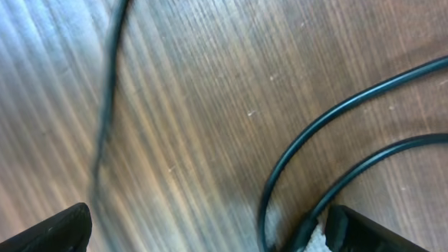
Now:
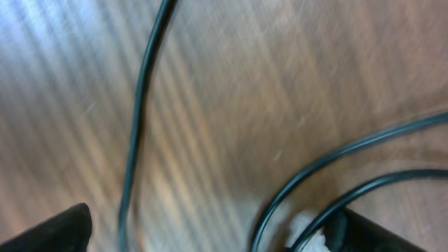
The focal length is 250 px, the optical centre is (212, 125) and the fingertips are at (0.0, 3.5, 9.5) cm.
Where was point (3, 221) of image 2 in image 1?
[3, 216]
